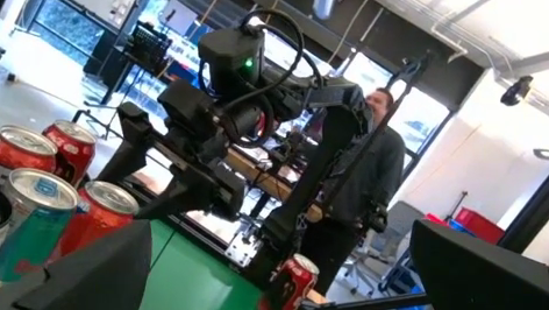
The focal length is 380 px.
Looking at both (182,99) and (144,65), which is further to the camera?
(144,65)

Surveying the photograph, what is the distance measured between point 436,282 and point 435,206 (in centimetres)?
504.8

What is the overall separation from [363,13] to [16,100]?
410.4 cm

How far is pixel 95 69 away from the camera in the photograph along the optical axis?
4.622m

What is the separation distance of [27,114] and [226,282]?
124.85 inches

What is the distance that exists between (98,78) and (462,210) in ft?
15.530

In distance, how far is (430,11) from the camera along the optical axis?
465.6cm

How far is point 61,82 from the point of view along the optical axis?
157.02 inches

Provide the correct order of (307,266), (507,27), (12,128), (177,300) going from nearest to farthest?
(12,128)
(177,300)
(307,266)
(507,27)

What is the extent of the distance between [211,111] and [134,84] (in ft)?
14.681

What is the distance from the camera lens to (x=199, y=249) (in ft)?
2.587

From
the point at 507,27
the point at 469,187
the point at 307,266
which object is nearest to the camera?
the point at 307,266

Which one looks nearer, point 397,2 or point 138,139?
point 138,139

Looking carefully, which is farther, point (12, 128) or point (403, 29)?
point (403, 29)

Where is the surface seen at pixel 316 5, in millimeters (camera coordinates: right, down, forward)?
(513, -1846, 4787)

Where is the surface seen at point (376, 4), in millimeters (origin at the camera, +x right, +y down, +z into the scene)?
(1291, -1925, 5001)

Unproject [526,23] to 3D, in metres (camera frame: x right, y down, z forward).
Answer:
(2.494, -1.296, 3.959)

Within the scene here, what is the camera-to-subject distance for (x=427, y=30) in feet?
16.136

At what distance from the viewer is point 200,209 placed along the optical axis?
1.332 feet

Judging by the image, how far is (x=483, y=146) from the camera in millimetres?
4686

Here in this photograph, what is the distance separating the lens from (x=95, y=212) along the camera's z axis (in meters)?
0.334

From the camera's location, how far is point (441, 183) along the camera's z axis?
4.738m

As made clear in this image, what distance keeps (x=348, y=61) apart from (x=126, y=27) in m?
2.794
